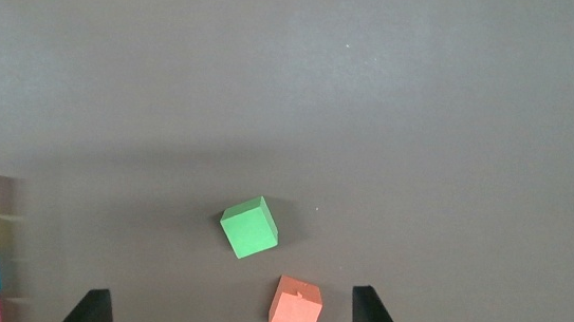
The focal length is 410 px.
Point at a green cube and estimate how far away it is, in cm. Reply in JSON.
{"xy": [250, 228], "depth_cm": 55.7}
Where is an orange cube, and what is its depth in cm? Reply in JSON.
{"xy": [295, 308], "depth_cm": 56.7}
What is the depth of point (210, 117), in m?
0.602
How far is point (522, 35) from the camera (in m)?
0.568
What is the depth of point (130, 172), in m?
0.617
